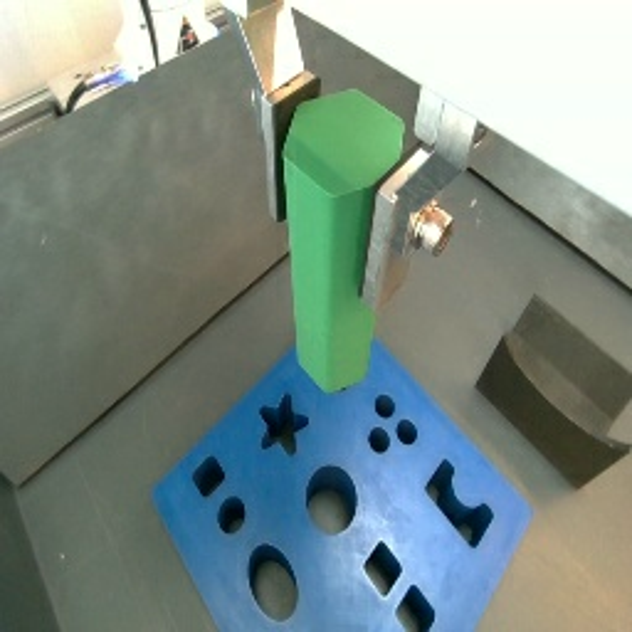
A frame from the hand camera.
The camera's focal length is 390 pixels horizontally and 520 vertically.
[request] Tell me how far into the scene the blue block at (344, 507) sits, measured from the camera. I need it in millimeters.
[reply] 362
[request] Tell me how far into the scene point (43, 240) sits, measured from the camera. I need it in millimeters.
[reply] 380
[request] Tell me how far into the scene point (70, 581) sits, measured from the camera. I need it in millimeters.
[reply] 336
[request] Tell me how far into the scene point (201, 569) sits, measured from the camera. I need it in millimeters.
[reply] 299
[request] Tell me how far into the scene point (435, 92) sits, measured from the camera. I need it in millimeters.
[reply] 78
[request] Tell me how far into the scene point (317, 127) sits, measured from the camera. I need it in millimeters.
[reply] 129
